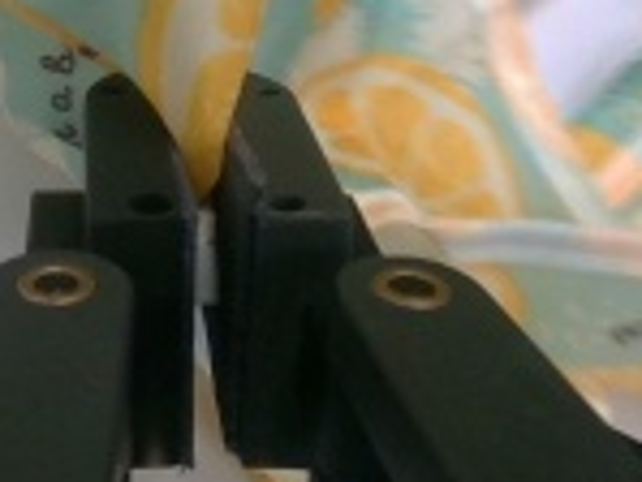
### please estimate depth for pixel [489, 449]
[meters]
0.064 meters

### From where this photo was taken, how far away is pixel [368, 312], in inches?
3.0 inches

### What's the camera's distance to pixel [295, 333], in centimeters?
8.9 centimeters

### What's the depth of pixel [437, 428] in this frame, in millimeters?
65 millimeters

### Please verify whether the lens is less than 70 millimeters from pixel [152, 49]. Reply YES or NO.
NO

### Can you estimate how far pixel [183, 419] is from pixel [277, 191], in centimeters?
2.3 centimeters

